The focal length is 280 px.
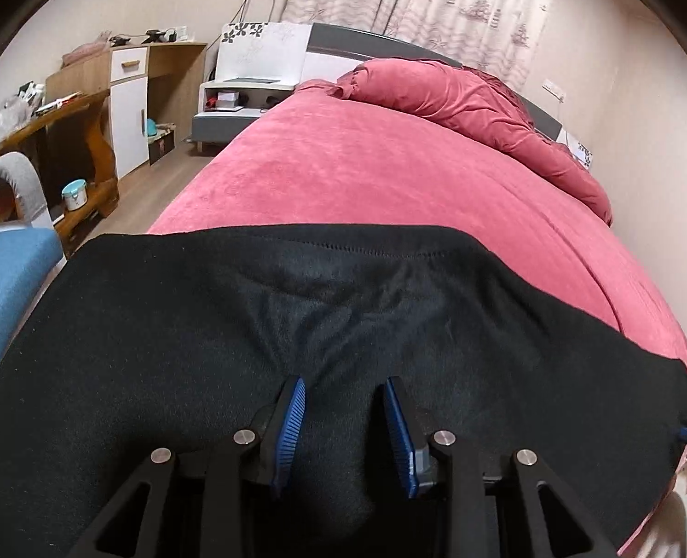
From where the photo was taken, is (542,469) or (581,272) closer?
(542,469)

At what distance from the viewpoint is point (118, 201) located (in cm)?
95.3

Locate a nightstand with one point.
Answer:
(238, 96)

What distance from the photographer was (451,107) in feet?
3.003

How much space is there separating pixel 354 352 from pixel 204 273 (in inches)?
3.40

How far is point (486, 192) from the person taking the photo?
0.398 metres

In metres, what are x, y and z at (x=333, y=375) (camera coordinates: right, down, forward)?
(-0.005, 0.043, 0.122)

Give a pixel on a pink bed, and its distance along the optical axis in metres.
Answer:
(395, 169), 0.361 metres

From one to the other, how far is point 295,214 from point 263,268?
10.2cm

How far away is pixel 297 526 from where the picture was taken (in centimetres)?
7.6

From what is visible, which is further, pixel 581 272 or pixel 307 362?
pixel 581 272

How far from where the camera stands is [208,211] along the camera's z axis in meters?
0.225

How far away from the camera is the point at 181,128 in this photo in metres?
1.528

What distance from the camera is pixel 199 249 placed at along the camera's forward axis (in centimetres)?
14.2

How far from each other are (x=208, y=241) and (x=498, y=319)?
0.588ft

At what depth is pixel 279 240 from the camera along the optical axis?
0.156m

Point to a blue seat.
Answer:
(9, 272)

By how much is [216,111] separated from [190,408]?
5.610 ft

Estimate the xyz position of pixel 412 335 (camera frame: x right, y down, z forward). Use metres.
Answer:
(0.036, 0.029, 0.143)

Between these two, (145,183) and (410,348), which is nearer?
(410,348)

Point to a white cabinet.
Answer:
[129, 101]

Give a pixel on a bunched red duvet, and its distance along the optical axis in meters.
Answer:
[479,101], 0.943 meters
